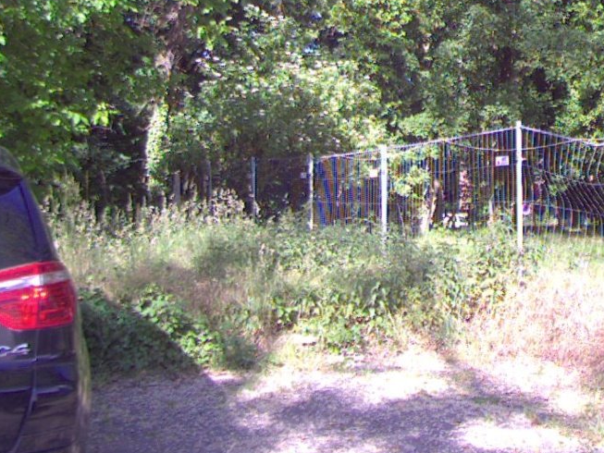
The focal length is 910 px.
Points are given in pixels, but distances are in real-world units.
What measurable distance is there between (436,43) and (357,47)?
7.97 ft

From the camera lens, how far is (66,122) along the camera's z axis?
12298mm

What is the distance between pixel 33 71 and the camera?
1260 cm

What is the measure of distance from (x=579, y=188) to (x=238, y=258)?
100 ft

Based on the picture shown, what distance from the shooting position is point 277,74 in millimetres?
21728

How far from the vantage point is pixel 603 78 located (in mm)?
22004

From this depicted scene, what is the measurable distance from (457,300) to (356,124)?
13.6 metres

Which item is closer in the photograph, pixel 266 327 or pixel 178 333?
pixel 178 333

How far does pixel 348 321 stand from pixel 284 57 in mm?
15060

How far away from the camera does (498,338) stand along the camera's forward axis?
7.92 meters

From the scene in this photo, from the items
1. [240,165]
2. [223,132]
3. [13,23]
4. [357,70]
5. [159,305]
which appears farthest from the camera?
[357,70]

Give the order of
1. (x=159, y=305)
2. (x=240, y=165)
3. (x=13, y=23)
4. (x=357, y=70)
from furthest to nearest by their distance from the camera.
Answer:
1. (x=357, y=70)
2. (x=240, y=165)
3. (x=13, y=23)
4. (x=159, y=305)

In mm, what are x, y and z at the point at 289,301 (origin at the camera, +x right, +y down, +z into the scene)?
(-84, 644, 8240)

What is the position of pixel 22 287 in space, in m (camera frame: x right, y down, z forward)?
(-1.03, 0.22, 3.59)

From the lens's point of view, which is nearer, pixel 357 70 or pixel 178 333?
pixel 178 333

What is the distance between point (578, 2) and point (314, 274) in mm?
25450

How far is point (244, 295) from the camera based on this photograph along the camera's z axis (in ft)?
26.3

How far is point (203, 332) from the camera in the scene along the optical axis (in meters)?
7.43

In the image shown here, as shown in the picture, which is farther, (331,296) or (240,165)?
(240,165)

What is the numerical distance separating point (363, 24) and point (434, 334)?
1788 cm

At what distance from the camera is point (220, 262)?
28.7ft

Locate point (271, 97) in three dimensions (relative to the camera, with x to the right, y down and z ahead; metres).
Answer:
(-0.68, -2.91, 21.47)

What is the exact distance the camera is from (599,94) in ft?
86.1
